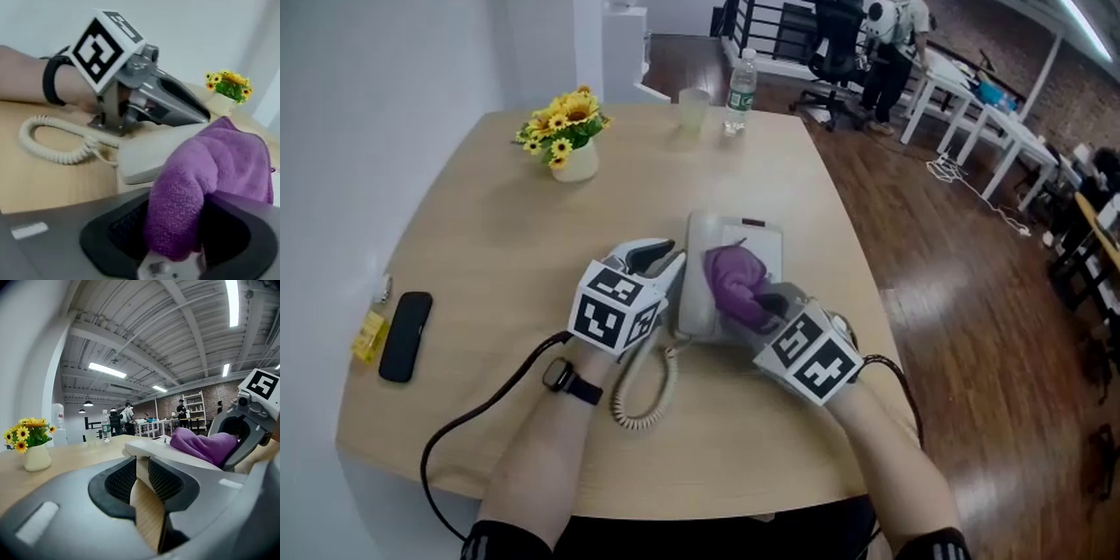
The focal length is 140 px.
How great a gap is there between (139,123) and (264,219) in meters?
0.237

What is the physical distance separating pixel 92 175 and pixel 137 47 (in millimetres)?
152

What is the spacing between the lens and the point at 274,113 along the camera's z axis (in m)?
0.952

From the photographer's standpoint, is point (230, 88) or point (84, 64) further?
point (230, 88)

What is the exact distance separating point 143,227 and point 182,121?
0.120 meters

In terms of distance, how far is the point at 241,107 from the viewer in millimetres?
936

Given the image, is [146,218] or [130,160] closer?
[146,218]

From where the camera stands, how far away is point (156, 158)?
130mm

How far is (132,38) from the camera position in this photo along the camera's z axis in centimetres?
13.5

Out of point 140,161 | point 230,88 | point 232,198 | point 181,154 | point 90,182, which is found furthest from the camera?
point 230,88

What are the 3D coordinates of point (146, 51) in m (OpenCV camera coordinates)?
(0.004, -0.116, 0.163)

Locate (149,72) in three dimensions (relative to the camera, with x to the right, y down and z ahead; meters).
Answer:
(0.009, -0.089, 0.172)

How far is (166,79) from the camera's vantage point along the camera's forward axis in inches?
7.52

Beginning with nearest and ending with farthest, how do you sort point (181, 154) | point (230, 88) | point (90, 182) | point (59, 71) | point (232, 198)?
1. point (232, 198)
2. point (181, 154)
3. point (90, 182)
4. point (59, 71)
5. point (230, 88)

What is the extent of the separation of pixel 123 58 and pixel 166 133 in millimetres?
90

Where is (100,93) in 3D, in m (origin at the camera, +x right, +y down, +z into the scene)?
(-0.046, -0.051, 0.157)

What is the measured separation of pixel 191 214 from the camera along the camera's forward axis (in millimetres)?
78

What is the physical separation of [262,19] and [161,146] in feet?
4.423

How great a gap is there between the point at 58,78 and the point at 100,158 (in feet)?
0.449

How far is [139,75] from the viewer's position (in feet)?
0.512

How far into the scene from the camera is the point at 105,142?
20.2 cm

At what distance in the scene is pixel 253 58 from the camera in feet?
2.508

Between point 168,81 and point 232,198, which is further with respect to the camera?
point 168,81
